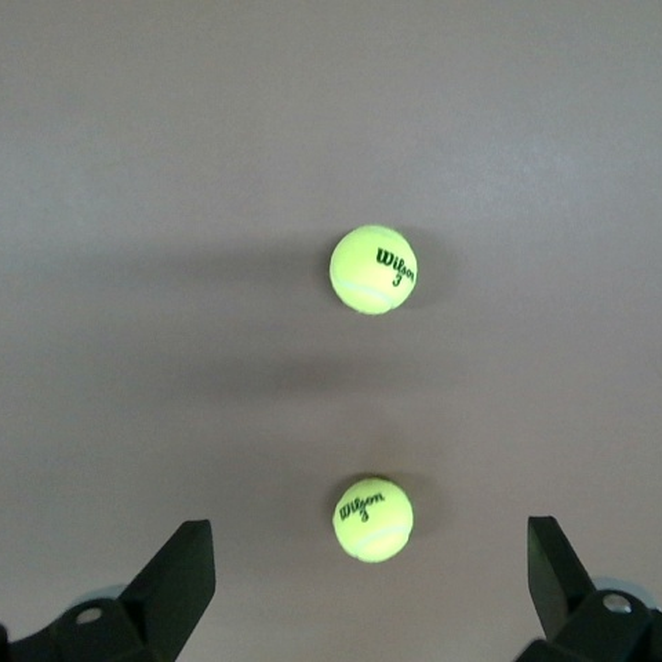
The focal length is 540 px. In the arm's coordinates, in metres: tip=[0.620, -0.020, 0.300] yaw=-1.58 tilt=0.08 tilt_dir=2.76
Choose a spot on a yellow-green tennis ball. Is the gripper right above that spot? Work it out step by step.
Yellow-green tennis ball: at (373, 265)
Going straight down, the gripper lands at: (400, 334)
Gap right in the image ≈ -0.018 m
Gap up in the image ≈ 0.063 m
Image right, in the arm's axes = (cos(yaw), sin(yaw)) = (cos(-1.58), sin(-1.58)) = (-0.009, -1.000)
Image up, in the arm's axes = (-sin(yaw), cos(yaw)) = (1.000, -0.009)
Move = gap right × image right + gap up × image up = -0.018 × (-0.009, -1.000) + 0.063 × (1.000, -0.009) = (0.063, 0.017) m
Goal = tip + move = (0.620, -0.020) + (0.063, 0.017) = (0.683, -0.003) m
Length of the move = √(0.063² + 0.017²) = 0.065 m
Lined up (within 0.02 m)? 0.065 ≥ 0.02, so no
